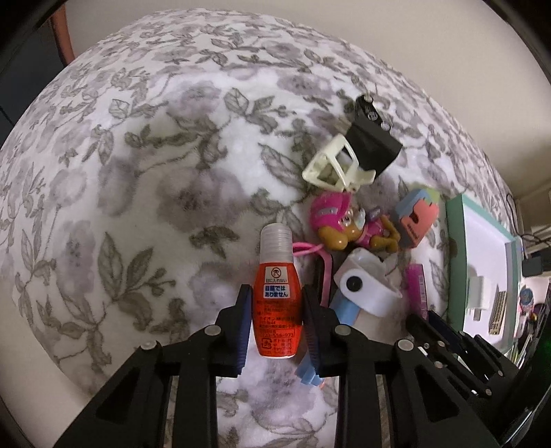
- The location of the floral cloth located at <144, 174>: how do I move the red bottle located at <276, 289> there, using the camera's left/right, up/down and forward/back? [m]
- 0.111 metres to the left, then 0.080 metres up, then 0.042 metres forward
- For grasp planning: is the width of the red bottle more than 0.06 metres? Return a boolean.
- false
